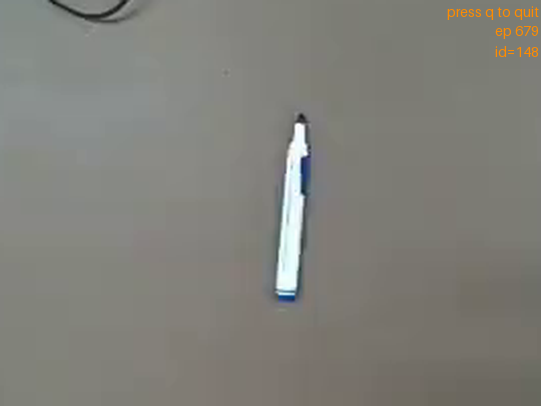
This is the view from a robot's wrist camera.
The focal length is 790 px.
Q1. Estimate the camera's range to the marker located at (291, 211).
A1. About 58.2 cm

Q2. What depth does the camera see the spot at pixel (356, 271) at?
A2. About 58.5 cm

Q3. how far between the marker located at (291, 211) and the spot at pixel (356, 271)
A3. About 6.6 cm

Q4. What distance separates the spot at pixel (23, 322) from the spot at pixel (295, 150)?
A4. About 24.7 cm

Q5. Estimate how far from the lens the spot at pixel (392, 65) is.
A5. About 58.0 cm

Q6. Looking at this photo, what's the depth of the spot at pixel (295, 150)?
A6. About 58.2 cm

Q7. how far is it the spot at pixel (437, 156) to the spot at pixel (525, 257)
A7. About 10.0 cm

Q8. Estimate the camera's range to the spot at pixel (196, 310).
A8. About 59.4 cm

